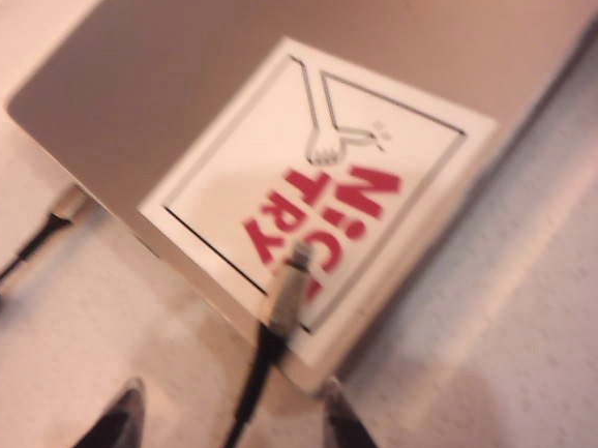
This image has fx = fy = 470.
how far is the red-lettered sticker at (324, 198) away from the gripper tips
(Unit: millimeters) 75
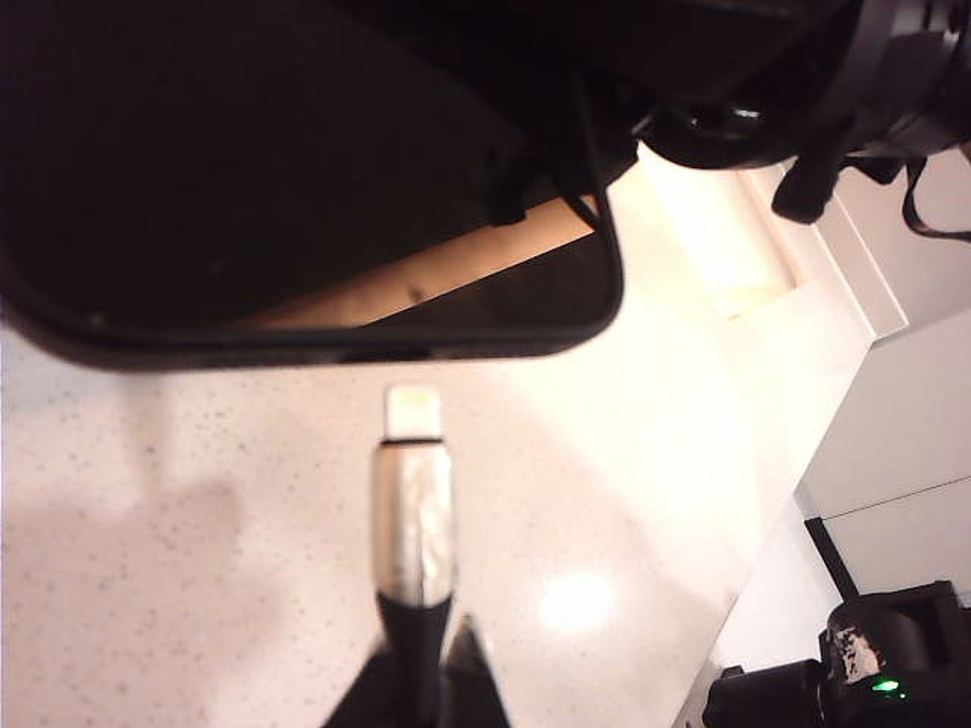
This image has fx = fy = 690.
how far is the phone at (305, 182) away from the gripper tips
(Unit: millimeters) 63
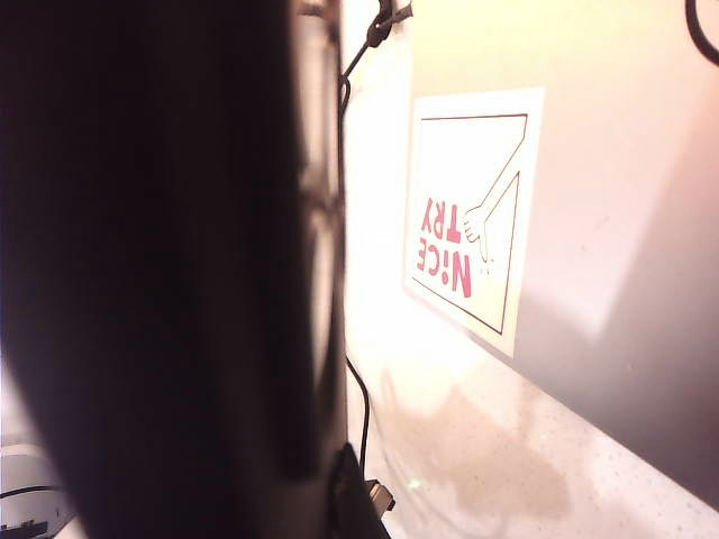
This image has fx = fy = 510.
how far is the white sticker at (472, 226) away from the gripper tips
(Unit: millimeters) 127
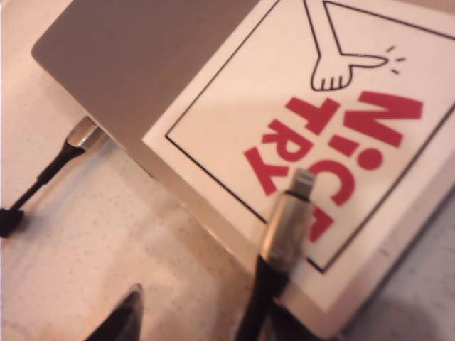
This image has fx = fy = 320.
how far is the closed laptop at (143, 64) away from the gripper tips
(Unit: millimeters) 107
